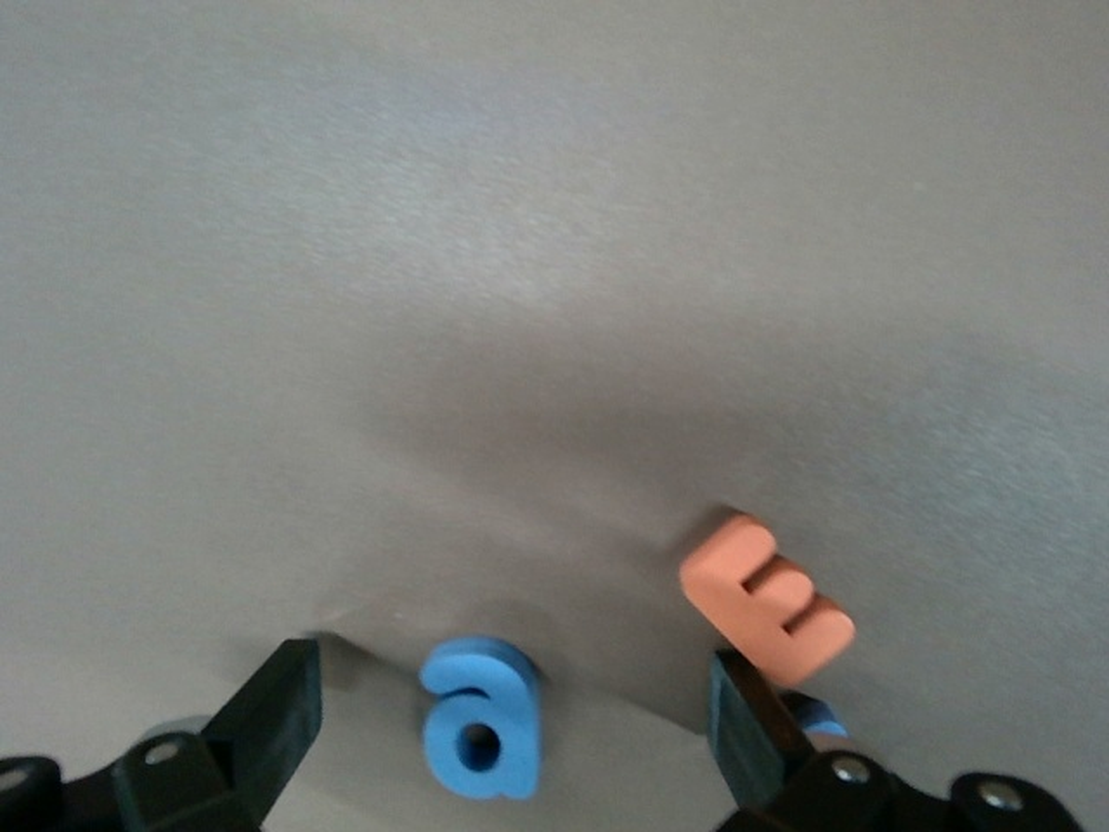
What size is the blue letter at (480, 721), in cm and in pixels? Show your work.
Physical size ≈ 3.6 cm
Opposite edges: (477, 636), (484, 797)
Size in pixels = √((484 − 477)² + (797 − 636)²) = 161 px
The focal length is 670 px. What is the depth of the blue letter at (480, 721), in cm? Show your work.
Distance = focal length × physical size ÷ size in pixels = 670 × 3.6 ÷ 161 = 15.0 cm
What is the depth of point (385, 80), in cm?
12.9
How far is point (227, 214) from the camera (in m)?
0.136
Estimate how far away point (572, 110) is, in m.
0.127
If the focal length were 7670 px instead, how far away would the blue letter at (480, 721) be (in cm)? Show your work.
Distance = focal length × physical size ÷ size in pixels = 7670 × 3.6 ÷ 161 = 171.5 cm
